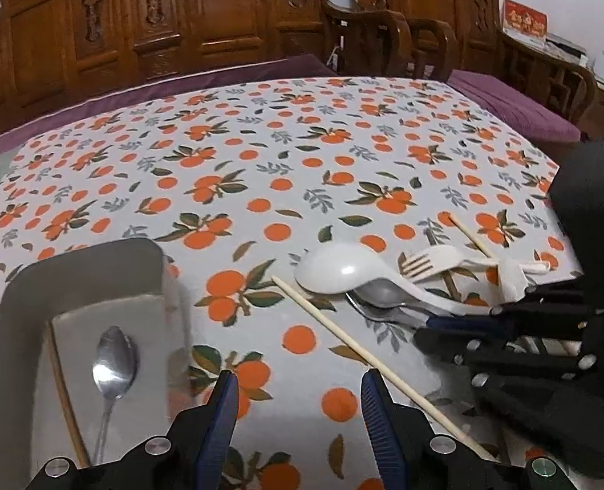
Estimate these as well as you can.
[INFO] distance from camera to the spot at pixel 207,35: 1018 mm
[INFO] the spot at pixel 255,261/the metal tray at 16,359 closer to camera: The metal tray at 16,359
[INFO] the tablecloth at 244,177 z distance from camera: 348 mm
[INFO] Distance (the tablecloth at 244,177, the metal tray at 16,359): 264 mm
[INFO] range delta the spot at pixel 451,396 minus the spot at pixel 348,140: -228 mm
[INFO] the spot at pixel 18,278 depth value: 179 mm
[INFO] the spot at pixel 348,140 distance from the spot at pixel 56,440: 413 mm
